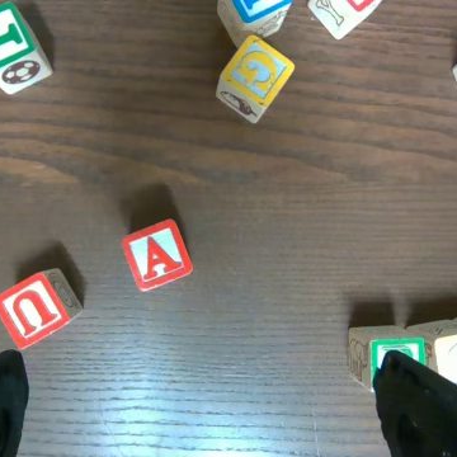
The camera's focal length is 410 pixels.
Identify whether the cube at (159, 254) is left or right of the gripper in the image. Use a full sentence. To grasp the cube at (159, 254), the jaws have to slide left.
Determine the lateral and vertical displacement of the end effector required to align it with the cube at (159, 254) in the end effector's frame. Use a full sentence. The in-plane displacement from the gripper axis to the cube at (159, 254) amounts to 20 millimetres left and 33 millimetres down.
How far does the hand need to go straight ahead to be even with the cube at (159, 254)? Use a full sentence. In the gripper's forward direction, the gap from the tips to the cube at (159, 254) measures 115 millimetres.
